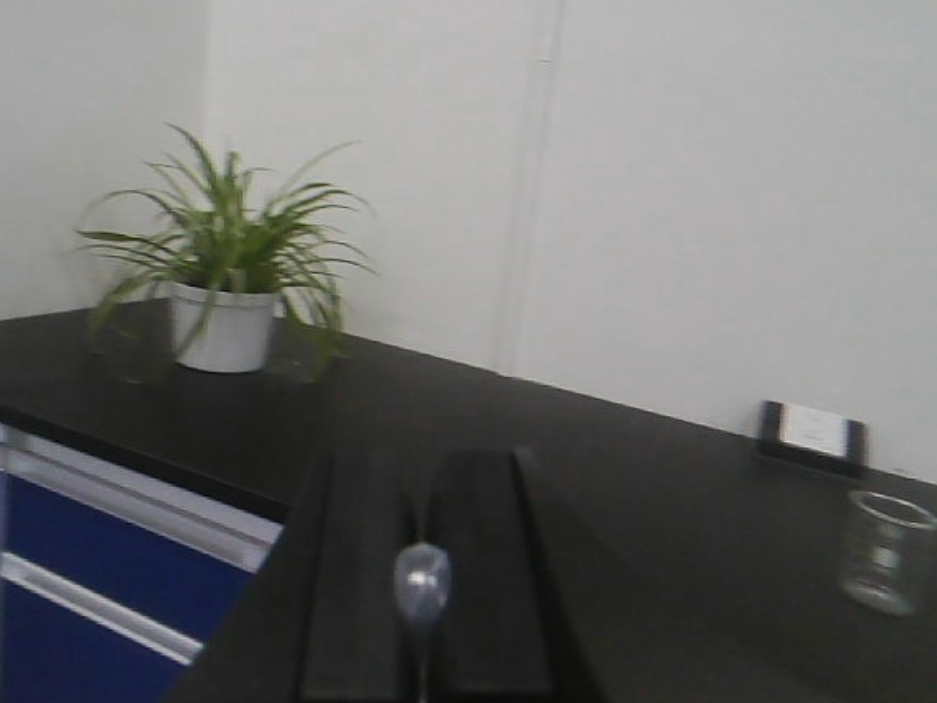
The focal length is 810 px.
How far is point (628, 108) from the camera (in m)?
1.38
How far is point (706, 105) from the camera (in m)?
1.33
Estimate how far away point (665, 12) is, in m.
1.34
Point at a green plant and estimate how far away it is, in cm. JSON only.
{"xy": [215, 243], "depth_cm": 122.5}
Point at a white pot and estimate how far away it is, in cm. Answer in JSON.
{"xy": [230, 344], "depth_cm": 124.1}
